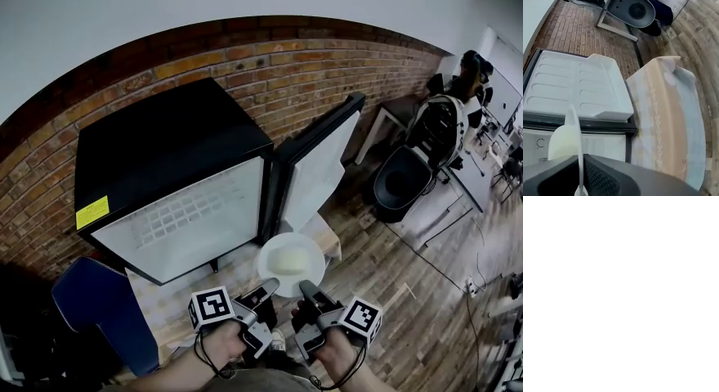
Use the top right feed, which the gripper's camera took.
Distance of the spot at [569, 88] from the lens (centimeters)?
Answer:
34.5 centimeters.
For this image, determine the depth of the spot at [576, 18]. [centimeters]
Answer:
117.8 centimeters.
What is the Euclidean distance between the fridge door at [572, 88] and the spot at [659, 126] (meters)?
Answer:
0.353 meters.
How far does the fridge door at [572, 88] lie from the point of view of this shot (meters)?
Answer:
0.353 meters.
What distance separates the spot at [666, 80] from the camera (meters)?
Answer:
0.403 meters.
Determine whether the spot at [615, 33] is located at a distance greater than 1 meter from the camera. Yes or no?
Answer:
Yes.
